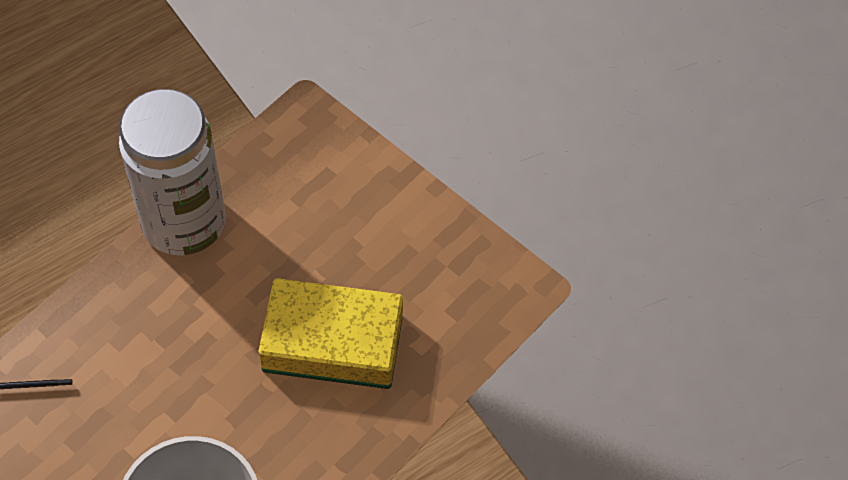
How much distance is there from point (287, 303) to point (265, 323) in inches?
0.84

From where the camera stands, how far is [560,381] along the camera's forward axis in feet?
6.691

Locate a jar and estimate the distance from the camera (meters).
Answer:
[172, 171], 1.127 meters

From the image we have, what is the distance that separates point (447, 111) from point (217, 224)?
1043mm

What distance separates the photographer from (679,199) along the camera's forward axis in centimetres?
216.8

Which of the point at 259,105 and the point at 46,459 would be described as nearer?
the point at 46,459

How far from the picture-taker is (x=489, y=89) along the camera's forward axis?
2.248 metres

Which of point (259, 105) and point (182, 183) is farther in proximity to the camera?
point (259, 105)

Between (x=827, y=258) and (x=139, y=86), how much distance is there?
1117 mm

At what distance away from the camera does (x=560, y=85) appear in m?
2.253

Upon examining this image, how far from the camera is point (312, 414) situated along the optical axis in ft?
3.832

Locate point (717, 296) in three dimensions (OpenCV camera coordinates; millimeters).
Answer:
(369, 71, 2100)

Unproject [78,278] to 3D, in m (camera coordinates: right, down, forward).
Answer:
(-0.252, 0.028, 1.218)

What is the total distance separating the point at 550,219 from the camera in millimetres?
2151

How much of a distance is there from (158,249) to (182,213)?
0.208 ft

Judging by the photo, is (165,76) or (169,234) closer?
(169,234)

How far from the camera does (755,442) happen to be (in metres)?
2.004

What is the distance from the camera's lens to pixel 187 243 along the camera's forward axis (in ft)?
3.962
